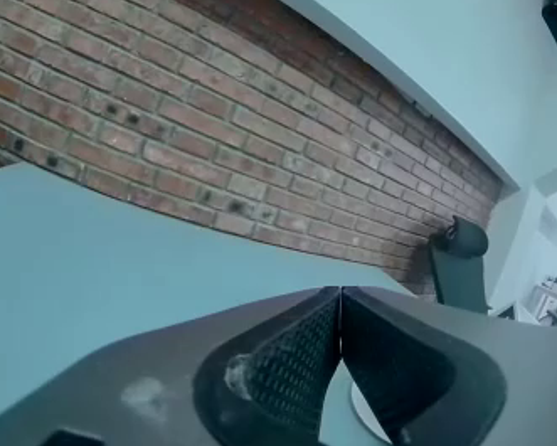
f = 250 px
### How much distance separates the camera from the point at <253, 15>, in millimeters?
570mm

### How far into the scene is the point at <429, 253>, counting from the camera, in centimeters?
95.6cm

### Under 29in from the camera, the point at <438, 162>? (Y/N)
N

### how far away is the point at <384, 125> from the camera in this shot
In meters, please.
0.822m

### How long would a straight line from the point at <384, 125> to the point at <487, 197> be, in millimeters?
991mm

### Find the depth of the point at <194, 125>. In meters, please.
0.645m

